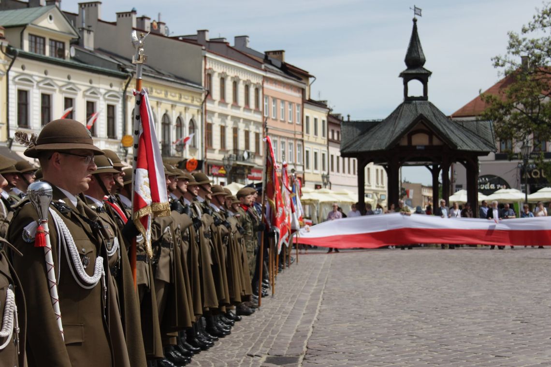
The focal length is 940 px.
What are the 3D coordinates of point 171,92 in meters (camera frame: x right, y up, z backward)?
(-5.75, 5.03, -52.34)

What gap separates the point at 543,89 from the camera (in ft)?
110

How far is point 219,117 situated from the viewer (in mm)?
58938

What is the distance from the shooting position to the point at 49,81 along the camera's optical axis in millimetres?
41625

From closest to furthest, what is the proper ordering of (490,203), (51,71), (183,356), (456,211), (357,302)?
(183,356), (357,302), (456,211), (51,71), (490,203)

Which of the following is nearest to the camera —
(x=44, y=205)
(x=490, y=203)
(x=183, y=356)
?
(x=44, y=205)

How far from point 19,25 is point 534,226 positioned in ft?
76.9

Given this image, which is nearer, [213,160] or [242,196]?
[242,196]

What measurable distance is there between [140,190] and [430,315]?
626cm

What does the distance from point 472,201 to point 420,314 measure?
2332 centimetres

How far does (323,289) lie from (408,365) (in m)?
7.89

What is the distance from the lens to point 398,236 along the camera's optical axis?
28953 millimetres

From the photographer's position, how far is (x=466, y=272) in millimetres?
18906

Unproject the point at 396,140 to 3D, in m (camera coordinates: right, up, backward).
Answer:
(4.33, 1.55, -33.72)

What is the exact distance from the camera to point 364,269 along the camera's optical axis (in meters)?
20.7

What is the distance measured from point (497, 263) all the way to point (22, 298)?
19.1 metres

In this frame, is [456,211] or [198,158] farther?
[198,158]

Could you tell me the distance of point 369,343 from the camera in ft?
31.7

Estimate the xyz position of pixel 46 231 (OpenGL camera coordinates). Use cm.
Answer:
(-99, -21, -407)

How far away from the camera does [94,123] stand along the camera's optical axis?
44.3 metres

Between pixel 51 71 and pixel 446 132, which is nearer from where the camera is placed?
pixel 446 132

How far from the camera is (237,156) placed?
6009cm

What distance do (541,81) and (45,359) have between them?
31885 mm
